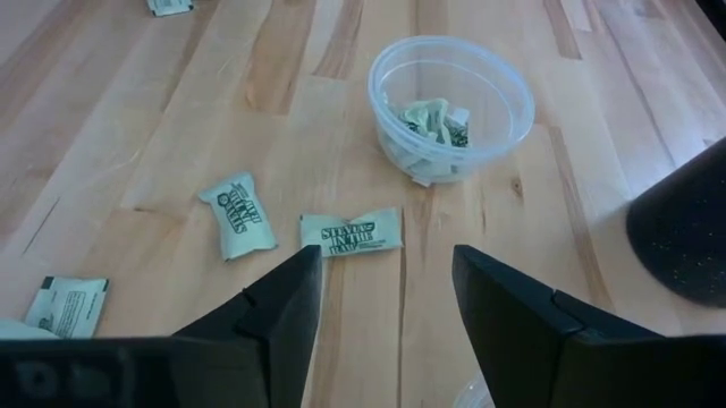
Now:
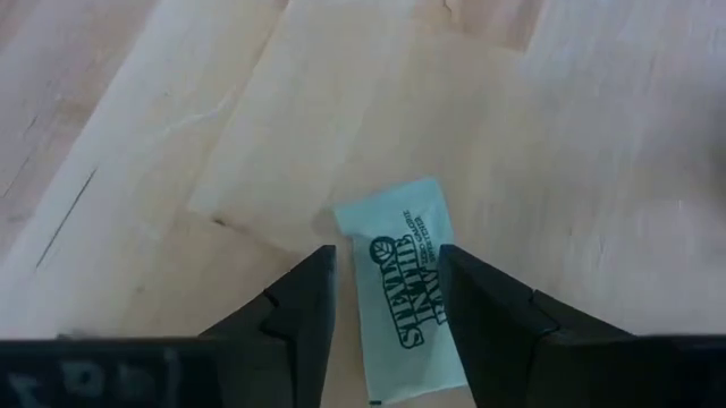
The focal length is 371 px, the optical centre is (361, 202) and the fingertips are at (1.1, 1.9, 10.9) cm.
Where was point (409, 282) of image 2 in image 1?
[237, 207]
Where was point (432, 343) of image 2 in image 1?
[251, 230]
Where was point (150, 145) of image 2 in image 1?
[92, 182]
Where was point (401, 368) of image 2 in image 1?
[236, 242]
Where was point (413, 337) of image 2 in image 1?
[241, 228]
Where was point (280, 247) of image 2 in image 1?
[173, 214]
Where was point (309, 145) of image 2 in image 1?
[184, 168]
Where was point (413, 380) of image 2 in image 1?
[242, 246]
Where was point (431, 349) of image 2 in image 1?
[250, 233]
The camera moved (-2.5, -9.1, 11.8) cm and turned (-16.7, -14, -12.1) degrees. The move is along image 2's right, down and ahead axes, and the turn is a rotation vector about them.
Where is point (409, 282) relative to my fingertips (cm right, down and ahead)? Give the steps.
Same point in image 1: (237, 207)
Lens distortion: small
Without the rotation = (237, 207) rotated by (16.7, 14, 12.1) degrees = (342, 82)
Disparity in y = 82 - 282 = -200 px
Pixels from centre = 82 - 202 = -120 px
Depth = (focal length × move down - pixels from centre × move ahead) / disparity = (371 × (-9.1) - (-120) × 11.8) / (-200) = (-3376.1 - (-1416)) / (-200) = -1960.1 / (-200) = 9.8 cm
Right of the camera = (x - centre x) × depth / focal length = (409 - 361) × 9.8 / 371 = 1.3 cm
Down from the camera = (y - centre y) × depth / focal length = (282 - 202) × 9.8 / 371 = 2.1 cm
Offset = (right, down, depth) - fingertips = (1.3, 2.1, 9.8) - (1.1, 1.9, 10.9) = (0.2, 0.2, -1.1) cm
Between the fingers? yes
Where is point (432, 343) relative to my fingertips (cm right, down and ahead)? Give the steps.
Same point in image 1: (251, 230)
Lens distortion: small
Without the rotation = (251, 230) rotated by (16.7, 14, 12.1) degrees = (351, 108)
Disparity in y = 108 - 343 = -235 px
Pixels from centre = 108 - 202 = -94 px
Depth = (focal length × move down - pixels from centre × move ahead) / disparity = (371 × (-9.1) - (-94) × 11.8) / (-235) = (-3376.1 - (-1109.2)) / (-235) = -2266.9 / (-235) = 9.6 cm
Right of the camera = (x - centre x) × depth / focal length = (432 - 361) × 9.6 / 371 = 1.8 cm
Down from the camera = (y - centre y) × depth / focal length = (343 - 202) × 9.6 / 371 = 3.6 cm
Offset = (right, down, depth) - fingertips = (1.8, 3.6, 9.6) - (1.1, 1.9, 10.9) = (0.7, 1.7, -1.3) cm
Between the fingers? maybe
